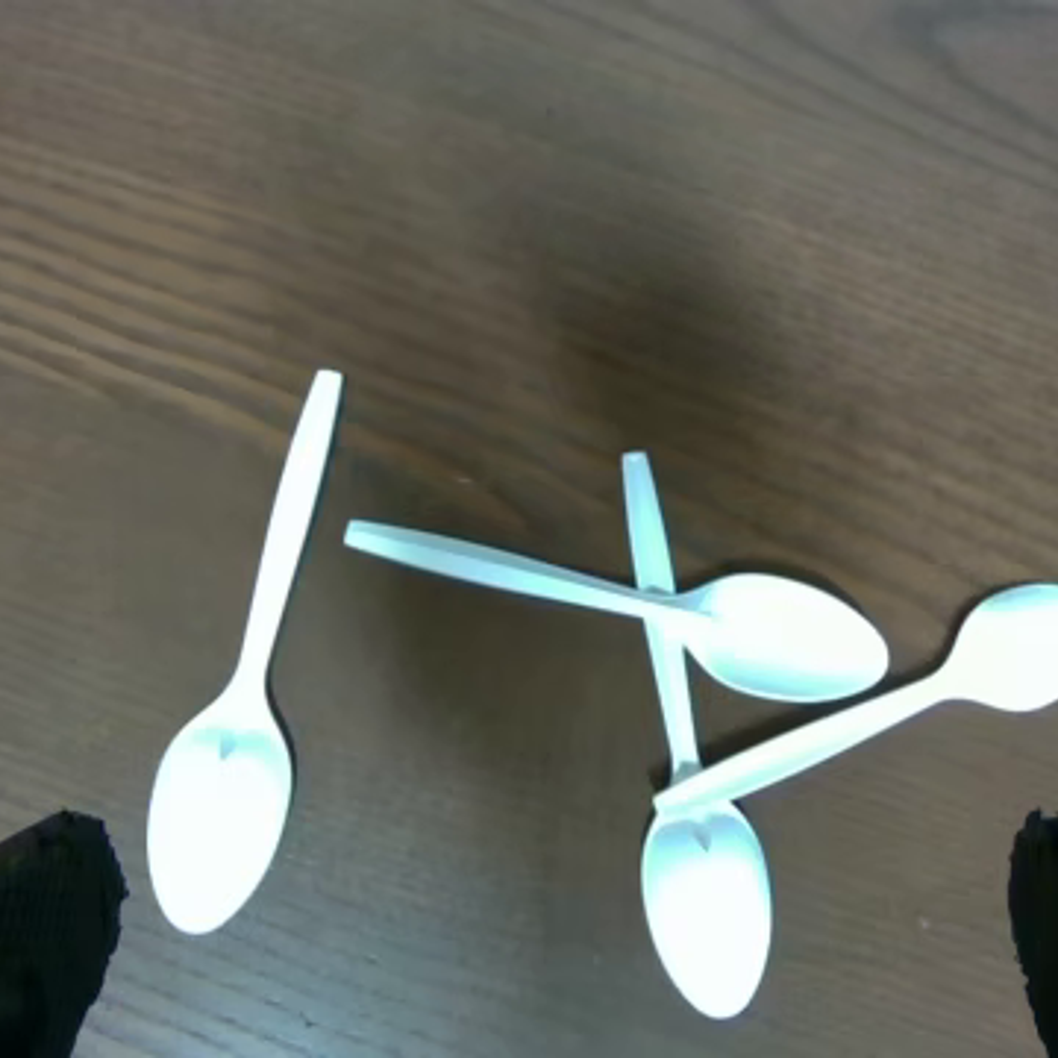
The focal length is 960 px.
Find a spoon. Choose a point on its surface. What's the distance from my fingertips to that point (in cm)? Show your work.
Where the fingertips would meet: at (544, 868), depth ~ 9.5 cm
Spoon: at (224, 780), depth ~ 26.5 cm
Forward = object depth - fingertip depth = 26.5 - 9.5 = 17.0 cm
Right of the fingertips ~ -9.1 cm
Down from the fingertips ~ 3.6 cm
Distance = sqrt(forward**2 + right**2 + down**2) = sqrt(17.0**2 + (-9.1)**2 + 3.6**2) = 19.6 cm
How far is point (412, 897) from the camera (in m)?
0.269
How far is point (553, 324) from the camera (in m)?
0.325
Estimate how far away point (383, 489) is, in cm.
30.2
